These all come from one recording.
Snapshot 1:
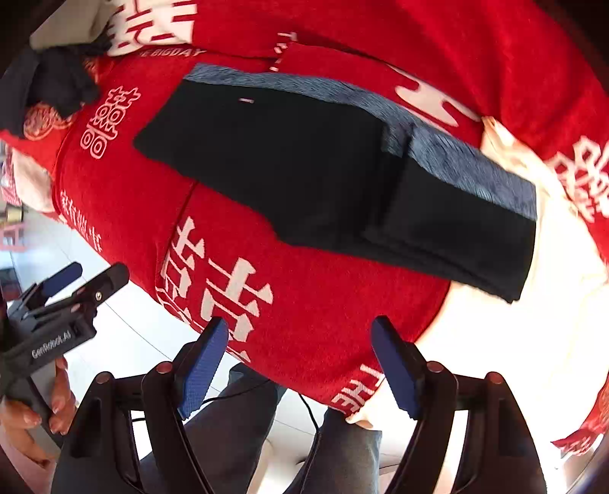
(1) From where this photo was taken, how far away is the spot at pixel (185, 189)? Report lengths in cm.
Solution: 30.1 centimetres.
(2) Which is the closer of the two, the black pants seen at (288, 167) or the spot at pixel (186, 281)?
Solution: The black pants seen at (288, 167).
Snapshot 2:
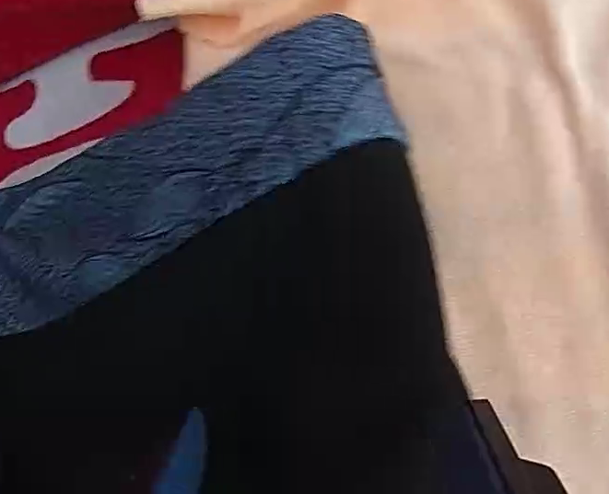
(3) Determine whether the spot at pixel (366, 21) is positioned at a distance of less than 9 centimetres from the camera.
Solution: No.
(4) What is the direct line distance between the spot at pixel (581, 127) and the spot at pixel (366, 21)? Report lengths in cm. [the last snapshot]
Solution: 9.1 centimetres.
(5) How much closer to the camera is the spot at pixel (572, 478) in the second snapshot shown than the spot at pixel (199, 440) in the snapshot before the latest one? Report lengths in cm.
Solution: 11.1 centimetres.
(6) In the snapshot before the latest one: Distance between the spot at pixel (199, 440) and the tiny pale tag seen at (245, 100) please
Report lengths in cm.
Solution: 49.6 centimetres.
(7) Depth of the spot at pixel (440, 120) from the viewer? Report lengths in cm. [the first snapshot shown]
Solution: 24.3 centimetres.
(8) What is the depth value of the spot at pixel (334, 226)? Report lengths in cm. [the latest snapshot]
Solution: 15.0 centimetres.
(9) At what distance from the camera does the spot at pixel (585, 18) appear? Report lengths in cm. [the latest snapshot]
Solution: 17.2 centimetres.
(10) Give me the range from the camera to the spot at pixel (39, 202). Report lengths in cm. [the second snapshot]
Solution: 20.5 centimetres.
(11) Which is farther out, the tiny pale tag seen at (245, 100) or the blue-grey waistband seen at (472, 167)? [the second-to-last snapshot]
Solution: The tiny pale tag.
